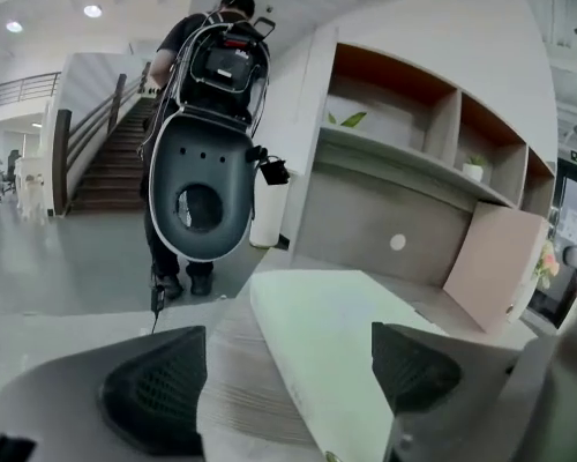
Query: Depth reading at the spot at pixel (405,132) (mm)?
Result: About 405 millimeters.
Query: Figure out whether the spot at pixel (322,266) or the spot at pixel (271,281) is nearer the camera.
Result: The spot at pixel (271,281).
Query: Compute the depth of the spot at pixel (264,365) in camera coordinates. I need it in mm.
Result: About 172 millimeters.
